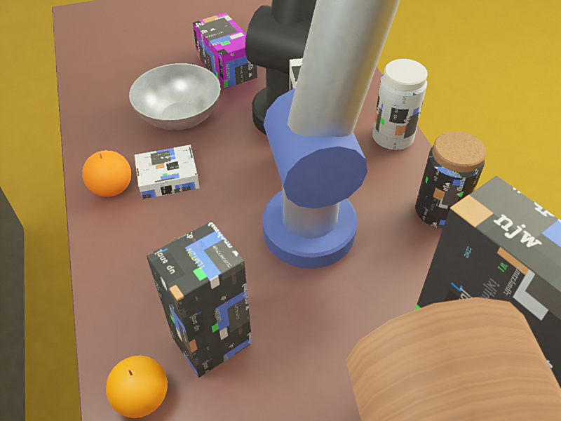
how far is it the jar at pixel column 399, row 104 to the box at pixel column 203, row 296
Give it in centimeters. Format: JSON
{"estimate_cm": 46.2}

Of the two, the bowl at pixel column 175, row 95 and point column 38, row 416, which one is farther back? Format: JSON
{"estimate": "point column 38, row 416"}

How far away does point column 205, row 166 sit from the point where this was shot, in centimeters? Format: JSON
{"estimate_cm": 91.5}

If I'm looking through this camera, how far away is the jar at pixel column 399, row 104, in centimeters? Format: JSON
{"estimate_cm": 85.8}

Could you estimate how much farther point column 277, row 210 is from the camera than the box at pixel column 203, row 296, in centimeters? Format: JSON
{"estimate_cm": 23.8}

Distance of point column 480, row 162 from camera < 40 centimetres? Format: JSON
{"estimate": false}

